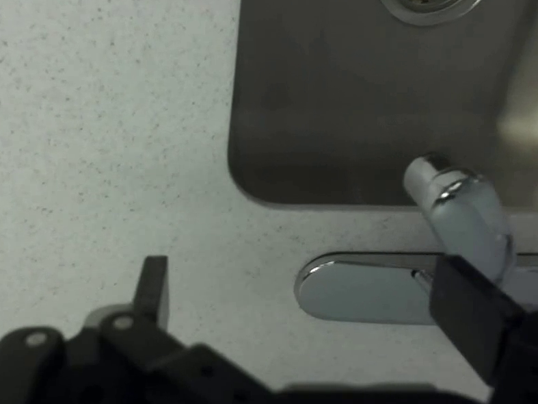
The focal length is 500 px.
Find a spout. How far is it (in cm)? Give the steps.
Pixel: (469, 225)
Endpoints: (436, 237), (498, 197)
Size in pixels = sqrt((498 - 436)^2 + (237 - 197)^2) = 74 px
Real size ≈ 2.6 cm
Depth = focal length * real size / size in pixels = 500 * 2.6 / 74 = 17.6 cm
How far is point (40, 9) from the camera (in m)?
0.27
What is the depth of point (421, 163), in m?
0.20
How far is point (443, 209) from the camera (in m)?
0.18
